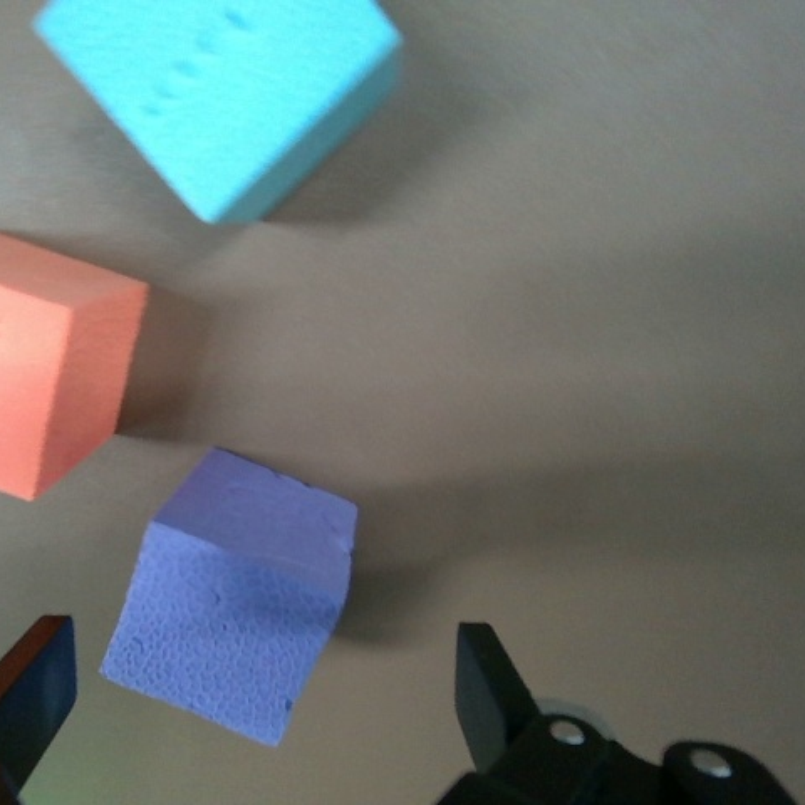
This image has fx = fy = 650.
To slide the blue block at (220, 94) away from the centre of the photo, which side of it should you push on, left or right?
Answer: right
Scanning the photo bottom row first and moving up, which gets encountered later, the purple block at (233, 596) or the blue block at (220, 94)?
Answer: the blue block
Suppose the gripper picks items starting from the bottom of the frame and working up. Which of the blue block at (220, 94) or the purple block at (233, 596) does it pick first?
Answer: the purple block
